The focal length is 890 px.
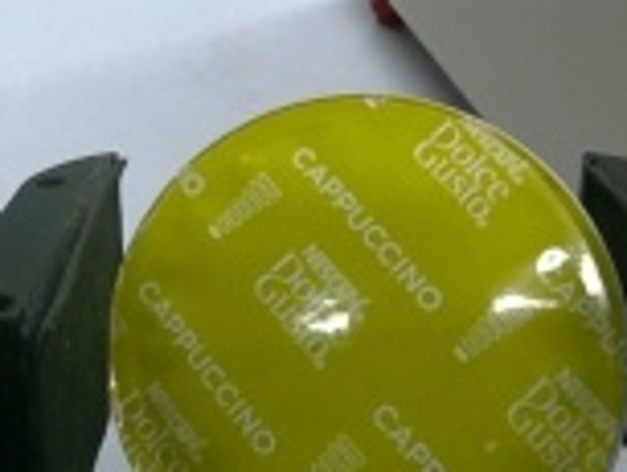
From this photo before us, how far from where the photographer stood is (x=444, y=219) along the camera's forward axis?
81 millimetres

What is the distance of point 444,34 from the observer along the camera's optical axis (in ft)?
0.81

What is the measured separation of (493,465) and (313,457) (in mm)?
15

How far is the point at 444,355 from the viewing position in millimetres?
78

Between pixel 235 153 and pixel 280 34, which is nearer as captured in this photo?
pixel 235 153

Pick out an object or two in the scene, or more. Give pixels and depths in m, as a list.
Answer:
- shiny foil lid (366,350): 0.078 m

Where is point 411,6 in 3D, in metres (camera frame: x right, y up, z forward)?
(0.029, 0.069, 0.262)

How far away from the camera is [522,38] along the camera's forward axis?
0.21 metres

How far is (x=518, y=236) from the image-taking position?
0.266 feet

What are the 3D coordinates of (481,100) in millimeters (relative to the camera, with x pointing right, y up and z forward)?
(45, 36, 237)

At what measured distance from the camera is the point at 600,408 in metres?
0.08

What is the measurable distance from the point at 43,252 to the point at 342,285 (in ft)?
0.09

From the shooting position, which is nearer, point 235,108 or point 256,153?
point 256,153

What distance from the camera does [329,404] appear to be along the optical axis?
77mm

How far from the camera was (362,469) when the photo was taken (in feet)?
0.25

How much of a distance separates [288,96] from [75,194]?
18.4cm
